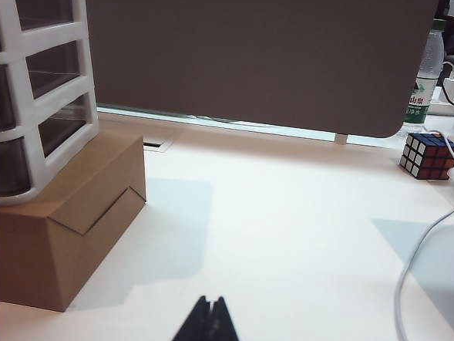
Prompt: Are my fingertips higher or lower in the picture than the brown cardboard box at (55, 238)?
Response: In the picture, the fingertips appear lower than the brown cardboard box at (55, 238).

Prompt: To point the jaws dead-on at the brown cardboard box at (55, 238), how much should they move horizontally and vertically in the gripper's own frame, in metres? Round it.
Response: Move 0.13 m to the left and 0.09 m down.

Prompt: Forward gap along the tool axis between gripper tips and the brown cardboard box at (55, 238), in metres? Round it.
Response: 0.13 m or so.

